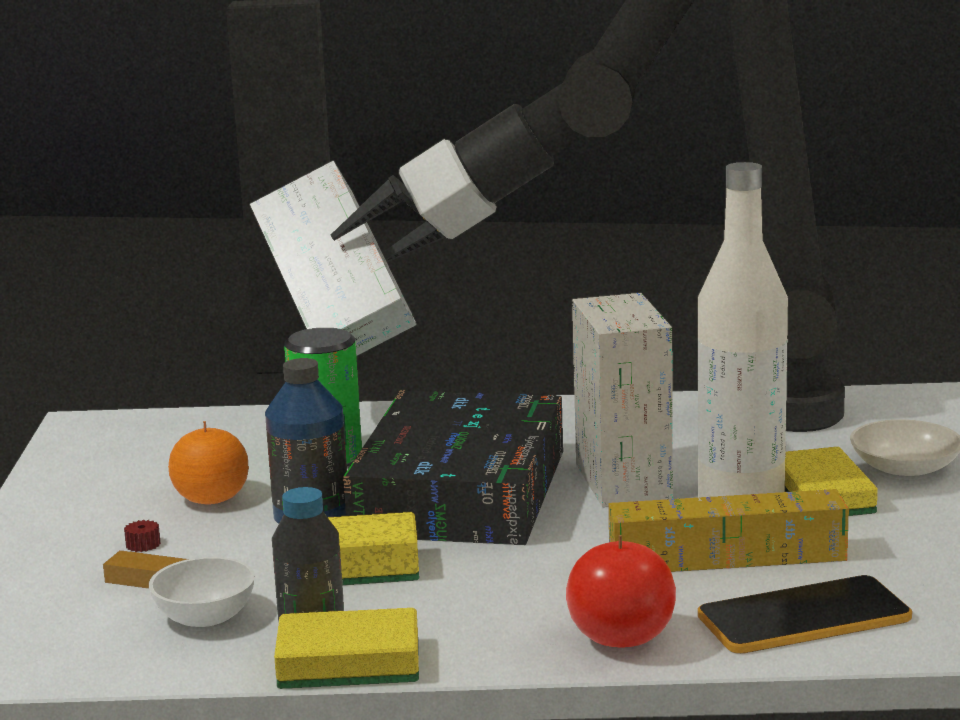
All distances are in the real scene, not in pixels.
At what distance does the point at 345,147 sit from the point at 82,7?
0.790 meters

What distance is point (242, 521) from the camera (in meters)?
1.670

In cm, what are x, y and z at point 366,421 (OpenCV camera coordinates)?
(-11.3, 6.1, 188.7)

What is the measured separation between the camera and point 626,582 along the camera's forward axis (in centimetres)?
138.6

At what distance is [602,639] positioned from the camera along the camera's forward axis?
140.3 centimetres

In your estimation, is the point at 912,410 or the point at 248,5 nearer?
the point at 912,410

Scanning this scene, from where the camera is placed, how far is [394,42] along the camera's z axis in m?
4.889

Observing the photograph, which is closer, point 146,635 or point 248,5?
point 146,635

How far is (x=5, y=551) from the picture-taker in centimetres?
162.9

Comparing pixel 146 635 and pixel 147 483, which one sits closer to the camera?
pixel 146 635

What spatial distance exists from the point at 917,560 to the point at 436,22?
3494 mm

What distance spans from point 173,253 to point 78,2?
751mm

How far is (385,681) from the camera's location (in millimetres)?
1386

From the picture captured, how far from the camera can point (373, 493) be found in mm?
1611

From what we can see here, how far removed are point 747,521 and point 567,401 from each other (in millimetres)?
417

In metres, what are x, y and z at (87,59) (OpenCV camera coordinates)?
(-1.050, -0.804, 5.059)

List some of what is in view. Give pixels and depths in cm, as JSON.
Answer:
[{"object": "gear", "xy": [142, 535], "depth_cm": 161.4}, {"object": "bottle", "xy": [306, 556], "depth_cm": 142.6}]

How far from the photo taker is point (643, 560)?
1.401 meters
